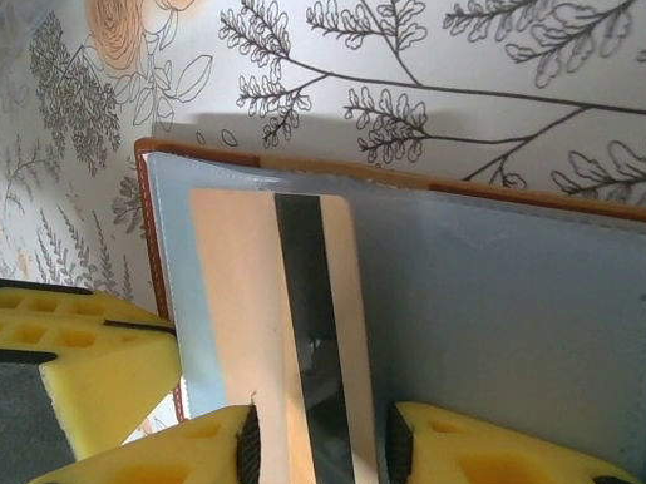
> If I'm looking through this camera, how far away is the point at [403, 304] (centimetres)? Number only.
8.3
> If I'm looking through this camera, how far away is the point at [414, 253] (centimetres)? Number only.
7.9
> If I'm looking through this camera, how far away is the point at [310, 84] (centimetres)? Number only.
10.0
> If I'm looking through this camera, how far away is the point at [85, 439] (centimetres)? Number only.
12.6
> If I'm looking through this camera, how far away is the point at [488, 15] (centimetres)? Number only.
7.2
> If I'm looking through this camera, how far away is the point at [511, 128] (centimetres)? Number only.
7.4
